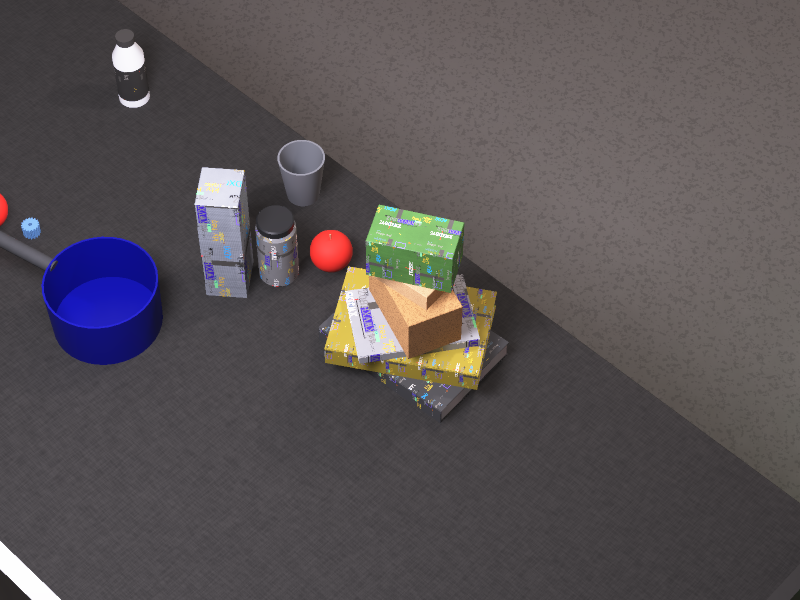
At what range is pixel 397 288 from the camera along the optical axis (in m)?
2.524

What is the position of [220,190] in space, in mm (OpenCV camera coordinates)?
(-258, -157, 2573)

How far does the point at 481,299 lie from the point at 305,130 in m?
1.267

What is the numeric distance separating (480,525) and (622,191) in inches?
54.54

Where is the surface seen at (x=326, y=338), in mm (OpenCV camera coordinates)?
(-109, 57, 2663)

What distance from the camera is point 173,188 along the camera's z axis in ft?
9.375

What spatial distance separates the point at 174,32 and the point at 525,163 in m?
0.857

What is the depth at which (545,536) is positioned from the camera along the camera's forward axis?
8.139ft

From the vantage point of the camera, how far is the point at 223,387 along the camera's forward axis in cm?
262.8

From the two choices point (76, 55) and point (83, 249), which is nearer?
point (83, 249)

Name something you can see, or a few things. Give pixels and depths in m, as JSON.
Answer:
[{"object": "gear", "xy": [31, 228], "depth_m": 2.781}]

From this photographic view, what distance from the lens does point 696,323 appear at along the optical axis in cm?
351.5

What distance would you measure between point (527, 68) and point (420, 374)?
4.907ft

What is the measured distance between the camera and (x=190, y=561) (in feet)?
8.052

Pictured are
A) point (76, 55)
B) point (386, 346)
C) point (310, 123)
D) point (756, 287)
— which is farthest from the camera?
point (310, 123)

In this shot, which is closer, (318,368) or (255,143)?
(318,368)

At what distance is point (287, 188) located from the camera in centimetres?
281.0

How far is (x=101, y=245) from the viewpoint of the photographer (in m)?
2.686
